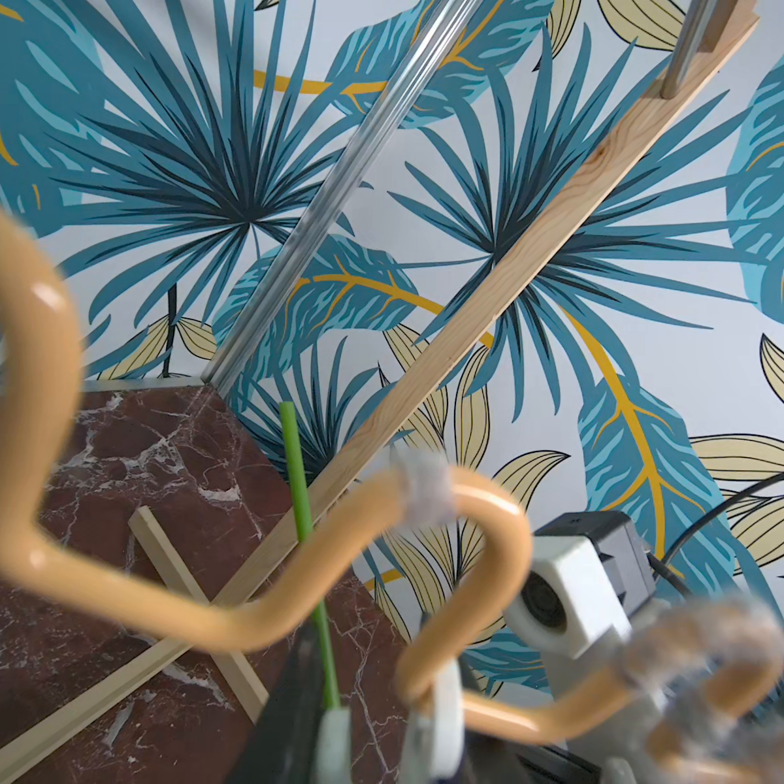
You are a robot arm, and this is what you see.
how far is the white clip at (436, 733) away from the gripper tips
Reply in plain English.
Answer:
Straight-line range from the fingertips to the white clip at (436, 733): 0.031m.
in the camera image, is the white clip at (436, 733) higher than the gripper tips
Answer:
No.
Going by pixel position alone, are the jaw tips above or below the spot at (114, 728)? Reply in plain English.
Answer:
In the photo, the jaw tips are above the spot at (114, 728).
